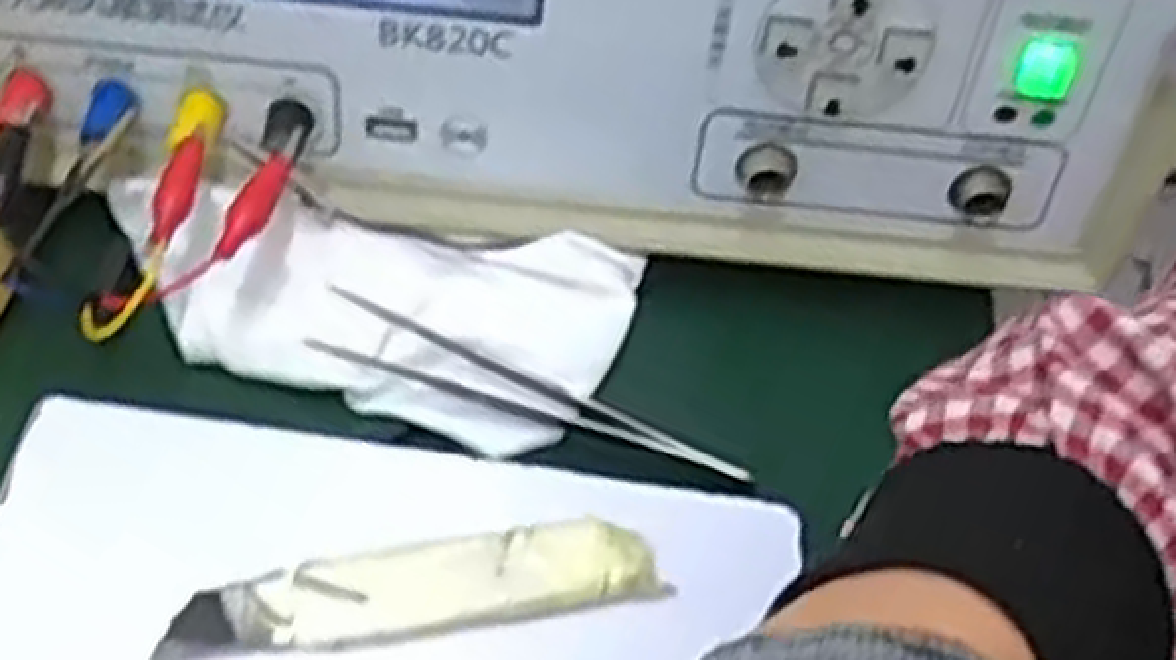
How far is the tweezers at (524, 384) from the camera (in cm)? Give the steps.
Opposite edges: (333, 297), (754, 485)
Physical size across the view ≈ 12.2 cm
Size in pixels = sqrt((754 - 333)^2 + (485 - 297)^2) = 461 px
Focal length ≈ 1470 px
Distance = focal length * physical size / size in pixels = 1470 * 12.2 / 461 = 38.9 cm
